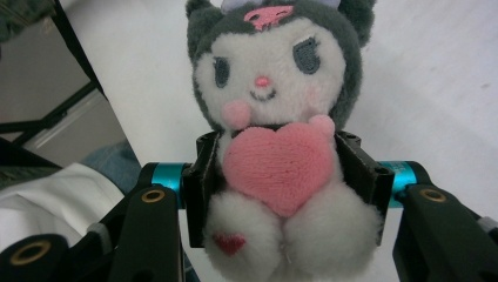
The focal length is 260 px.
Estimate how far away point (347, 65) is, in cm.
8.6
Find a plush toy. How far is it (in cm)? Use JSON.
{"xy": [291, 232], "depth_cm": 7.1}
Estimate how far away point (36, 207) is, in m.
0.234
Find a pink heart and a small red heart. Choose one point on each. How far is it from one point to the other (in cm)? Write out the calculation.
Pink heart: pixel (277, 162), depth: about 7.3 cm
Small red heart: pixel (230, 243), depth: about 7.2 cm
Offset in the image plane: about 2.6 cm
Depth offset = 7.3 - 7.2 = 0.1 cm
Total distance = sqrt(offset in the image plane^2 + depth offset^2) = sqrt(2.6^2 + 0.1^2) = 2.6 cm
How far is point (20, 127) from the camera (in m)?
1.289
